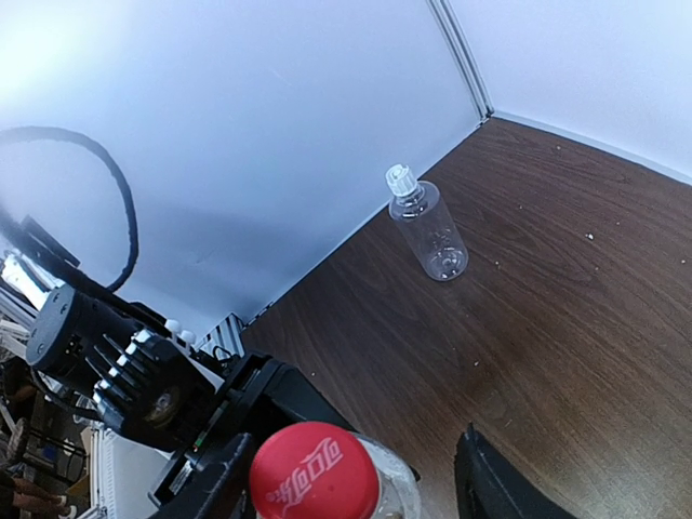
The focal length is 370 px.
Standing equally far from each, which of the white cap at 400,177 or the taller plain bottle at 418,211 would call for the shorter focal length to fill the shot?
The taller plain bottle
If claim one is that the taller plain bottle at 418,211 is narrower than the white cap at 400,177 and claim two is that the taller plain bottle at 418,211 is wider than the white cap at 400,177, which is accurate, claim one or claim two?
Claim two
